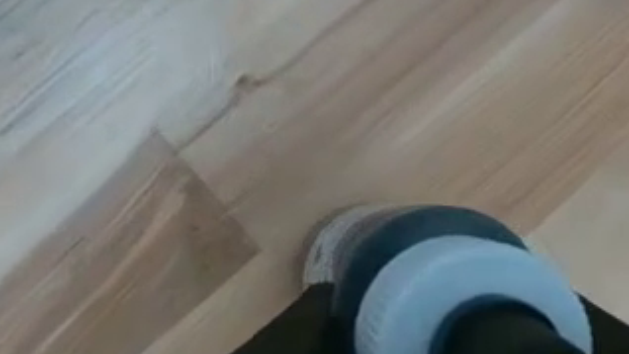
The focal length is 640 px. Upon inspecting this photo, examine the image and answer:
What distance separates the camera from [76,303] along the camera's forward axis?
159 mm

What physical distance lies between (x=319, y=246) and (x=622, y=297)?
90 mm

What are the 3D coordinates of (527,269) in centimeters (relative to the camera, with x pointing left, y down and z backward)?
(-2.7, 1.2, -7.9)

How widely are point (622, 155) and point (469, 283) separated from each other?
11.8 centimetres

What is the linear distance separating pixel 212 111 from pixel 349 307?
0.09 m

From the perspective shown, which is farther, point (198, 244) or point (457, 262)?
point (198, 244)

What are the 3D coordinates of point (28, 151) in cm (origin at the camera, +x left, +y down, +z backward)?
(6.6, -0.6, -15.8)

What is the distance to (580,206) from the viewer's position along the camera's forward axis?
171 mm

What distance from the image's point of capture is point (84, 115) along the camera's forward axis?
159mm

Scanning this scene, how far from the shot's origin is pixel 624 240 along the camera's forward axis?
173 millimetres

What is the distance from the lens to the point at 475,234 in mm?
94

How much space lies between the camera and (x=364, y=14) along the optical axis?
16.5 centimetres

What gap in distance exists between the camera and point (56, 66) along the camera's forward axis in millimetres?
159

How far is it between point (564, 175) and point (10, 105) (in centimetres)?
14.1

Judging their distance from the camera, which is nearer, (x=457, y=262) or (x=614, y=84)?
(x=457, y=262)

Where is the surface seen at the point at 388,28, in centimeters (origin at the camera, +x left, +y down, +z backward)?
(-1.9, -3.8, -16.6)

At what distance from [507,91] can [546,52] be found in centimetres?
1.6

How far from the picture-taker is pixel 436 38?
16.7 centimetres

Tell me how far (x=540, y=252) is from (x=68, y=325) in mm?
122

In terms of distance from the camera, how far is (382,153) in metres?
0.17
